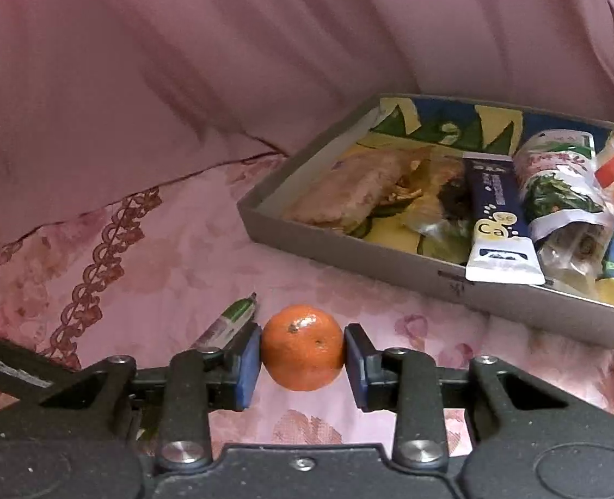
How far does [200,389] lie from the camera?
0.255 feet

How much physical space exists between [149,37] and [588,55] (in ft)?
1.641

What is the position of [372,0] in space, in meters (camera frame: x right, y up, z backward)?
(0.068, 0.253, -0.356)

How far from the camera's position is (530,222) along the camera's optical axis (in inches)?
9.17

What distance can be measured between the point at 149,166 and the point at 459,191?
1.145ft

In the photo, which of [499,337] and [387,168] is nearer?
[499,337]

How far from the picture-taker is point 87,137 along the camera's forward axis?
1.590 feet

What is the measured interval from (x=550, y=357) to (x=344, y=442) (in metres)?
0.128

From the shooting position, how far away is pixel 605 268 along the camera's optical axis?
224 mm

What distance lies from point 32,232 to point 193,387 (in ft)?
1.471

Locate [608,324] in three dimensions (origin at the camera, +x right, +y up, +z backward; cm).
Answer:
(16.8, -4.3, -18.0)

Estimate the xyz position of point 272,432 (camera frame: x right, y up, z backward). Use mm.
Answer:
(-19, -103, -212)

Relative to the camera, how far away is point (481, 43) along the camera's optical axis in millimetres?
371

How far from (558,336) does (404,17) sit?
13.32 inches

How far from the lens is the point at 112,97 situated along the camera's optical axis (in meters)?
0.481

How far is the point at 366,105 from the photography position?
17.93 inches

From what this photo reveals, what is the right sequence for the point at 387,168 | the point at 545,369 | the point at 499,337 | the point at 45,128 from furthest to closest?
1. the point at 45,128
2. the point at 387,168
3. the point at 499,337
4. the point at 545,369

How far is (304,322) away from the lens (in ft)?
0.411

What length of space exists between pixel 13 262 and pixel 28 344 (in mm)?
133

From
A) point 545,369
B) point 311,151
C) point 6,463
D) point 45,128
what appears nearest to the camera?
point 6,463

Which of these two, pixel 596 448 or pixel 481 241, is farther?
pixel 481 241

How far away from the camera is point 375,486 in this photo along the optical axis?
0.051 meters
